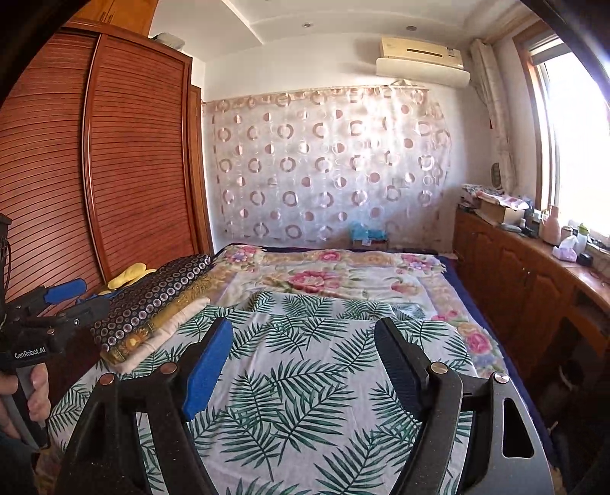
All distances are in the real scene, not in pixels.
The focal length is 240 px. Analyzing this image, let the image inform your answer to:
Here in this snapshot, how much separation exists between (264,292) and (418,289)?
2.399ft

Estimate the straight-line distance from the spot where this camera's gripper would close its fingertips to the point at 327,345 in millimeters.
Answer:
290

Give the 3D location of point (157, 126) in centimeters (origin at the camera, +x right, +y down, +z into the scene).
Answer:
(-74.8, -68.5, 89.0)

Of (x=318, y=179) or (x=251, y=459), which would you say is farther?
(x=318, y=179)

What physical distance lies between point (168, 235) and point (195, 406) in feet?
4.13

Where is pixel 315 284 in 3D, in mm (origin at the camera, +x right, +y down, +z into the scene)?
(57, 120, 1160)

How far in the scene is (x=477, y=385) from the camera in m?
0.06

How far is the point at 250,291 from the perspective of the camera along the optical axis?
109.4 cm

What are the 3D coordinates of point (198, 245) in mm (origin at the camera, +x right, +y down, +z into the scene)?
(-661, -96, 1377)

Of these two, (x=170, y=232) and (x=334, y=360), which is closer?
(x=334, y=360)

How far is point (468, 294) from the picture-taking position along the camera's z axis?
99.8 centimetres

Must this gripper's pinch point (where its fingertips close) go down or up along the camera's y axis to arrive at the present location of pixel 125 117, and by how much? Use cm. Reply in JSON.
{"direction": "up", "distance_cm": 66.7}

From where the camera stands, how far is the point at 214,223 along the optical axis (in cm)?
231.3

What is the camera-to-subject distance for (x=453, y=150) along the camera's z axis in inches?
64.59

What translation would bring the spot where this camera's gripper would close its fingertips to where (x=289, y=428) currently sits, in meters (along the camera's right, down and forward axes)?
(-0.019, 0.177, 0.114)

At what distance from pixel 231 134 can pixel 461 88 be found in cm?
226.7

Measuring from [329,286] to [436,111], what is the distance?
183.4 centimetres

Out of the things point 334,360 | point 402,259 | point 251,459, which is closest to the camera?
point 251,459

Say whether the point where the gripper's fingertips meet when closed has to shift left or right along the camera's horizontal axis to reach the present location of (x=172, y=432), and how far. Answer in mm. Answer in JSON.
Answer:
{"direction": "left", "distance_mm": 39}

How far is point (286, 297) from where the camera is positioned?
2.698 feet

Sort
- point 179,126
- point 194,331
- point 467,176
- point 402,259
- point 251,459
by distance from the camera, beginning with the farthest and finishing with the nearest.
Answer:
point 467,176 → point 402,259 → point 179,126 → point 194,331 → point 251,459

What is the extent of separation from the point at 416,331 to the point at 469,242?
5.513 feet

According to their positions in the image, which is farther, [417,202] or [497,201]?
[417,202]

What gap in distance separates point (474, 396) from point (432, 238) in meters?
2.23

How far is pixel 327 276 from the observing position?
124.4 cm

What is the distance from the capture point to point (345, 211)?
205.9cm

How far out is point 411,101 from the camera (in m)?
1.55
